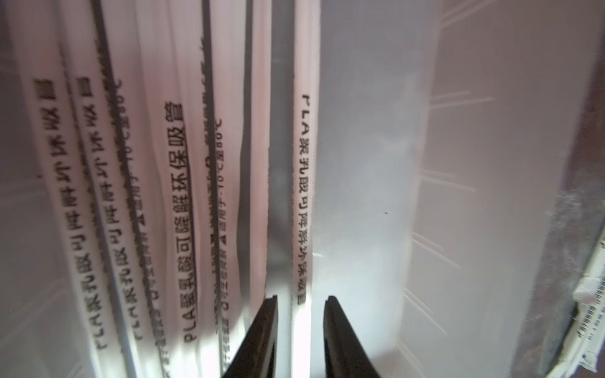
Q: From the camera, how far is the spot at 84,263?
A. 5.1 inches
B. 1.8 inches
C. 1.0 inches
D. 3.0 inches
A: D.
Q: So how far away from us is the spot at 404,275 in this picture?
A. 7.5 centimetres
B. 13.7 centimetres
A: B.
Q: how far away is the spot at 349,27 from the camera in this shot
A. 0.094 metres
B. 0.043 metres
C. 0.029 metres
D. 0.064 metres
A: A.
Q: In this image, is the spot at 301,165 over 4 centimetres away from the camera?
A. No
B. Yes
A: B.
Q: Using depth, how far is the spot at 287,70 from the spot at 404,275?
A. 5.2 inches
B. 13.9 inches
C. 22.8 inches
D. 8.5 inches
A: A.
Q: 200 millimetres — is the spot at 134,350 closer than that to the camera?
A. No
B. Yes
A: B.
